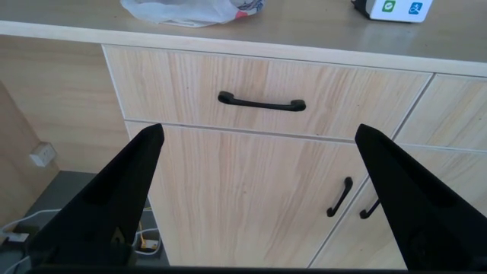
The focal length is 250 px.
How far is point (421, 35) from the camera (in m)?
0.377
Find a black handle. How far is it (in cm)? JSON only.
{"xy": [332, 210], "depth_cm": 55.4}
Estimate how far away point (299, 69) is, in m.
0.335
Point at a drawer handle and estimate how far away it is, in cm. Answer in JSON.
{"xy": [227, 99], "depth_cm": 35.9}
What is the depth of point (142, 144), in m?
0.102
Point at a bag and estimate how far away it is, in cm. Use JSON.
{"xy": [195, 14], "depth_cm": 31.5}
